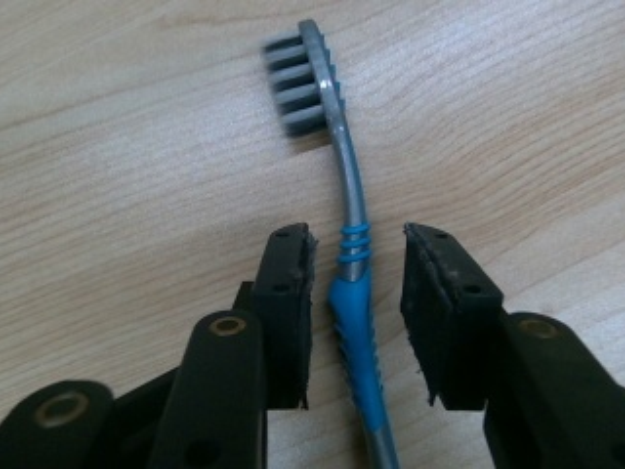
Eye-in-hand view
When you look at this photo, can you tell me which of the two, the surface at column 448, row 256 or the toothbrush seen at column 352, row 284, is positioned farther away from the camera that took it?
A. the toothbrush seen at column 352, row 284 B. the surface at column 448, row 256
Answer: A. the toothbrush seen at column 352, row 284
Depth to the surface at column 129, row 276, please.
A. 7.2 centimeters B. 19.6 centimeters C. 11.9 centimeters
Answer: C. 11.9 centimeters
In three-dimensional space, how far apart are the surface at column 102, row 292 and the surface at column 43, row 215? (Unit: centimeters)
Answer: 2.8 centimeters.
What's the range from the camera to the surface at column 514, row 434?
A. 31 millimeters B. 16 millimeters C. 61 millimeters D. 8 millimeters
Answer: C. 61 millimeters
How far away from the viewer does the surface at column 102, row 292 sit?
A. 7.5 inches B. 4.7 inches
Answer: B. 4.7 inches
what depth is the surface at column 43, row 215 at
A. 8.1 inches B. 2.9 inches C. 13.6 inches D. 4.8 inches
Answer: D. 4.8 inches
